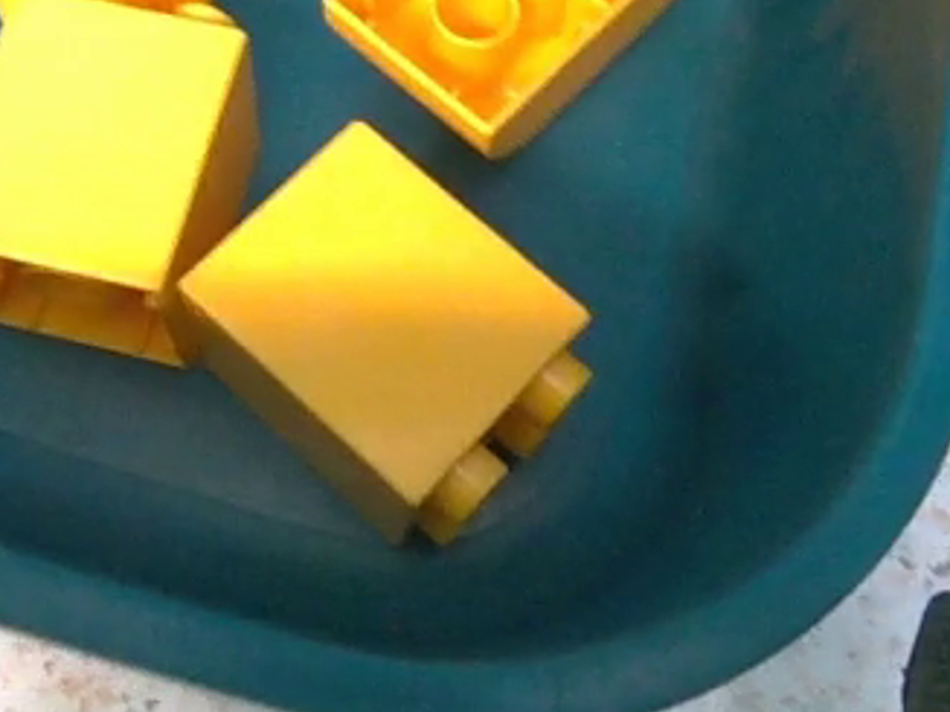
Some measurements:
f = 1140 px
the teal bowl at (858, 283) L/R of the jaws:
right
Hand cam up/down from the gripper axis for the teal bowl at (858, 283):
up
